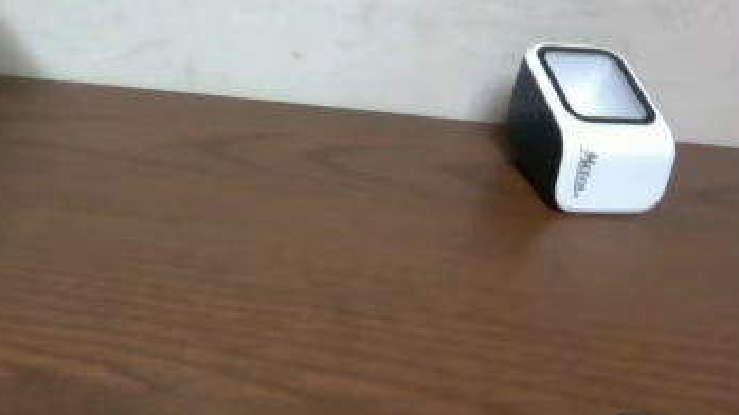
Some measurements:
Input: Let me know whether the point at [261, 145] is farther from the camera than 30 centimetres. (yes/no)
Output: yes
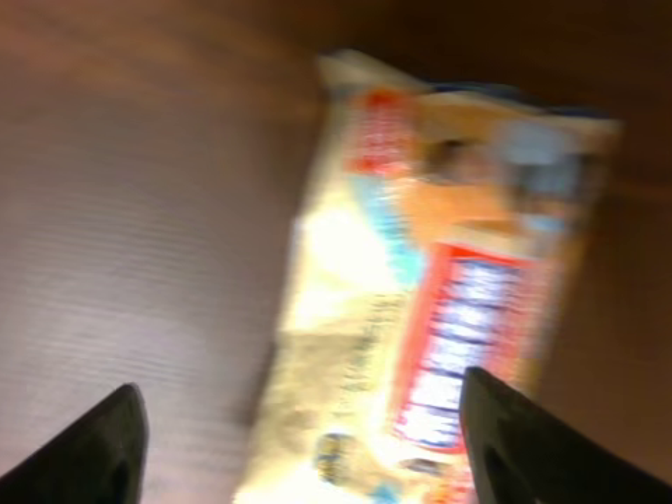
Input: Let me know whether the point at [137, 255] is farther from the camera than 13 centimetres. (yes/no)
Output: yes
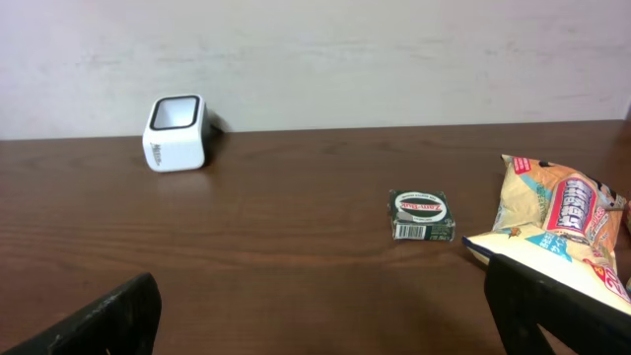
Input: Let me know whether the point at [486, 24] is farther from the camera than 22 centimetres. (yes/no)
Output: yes
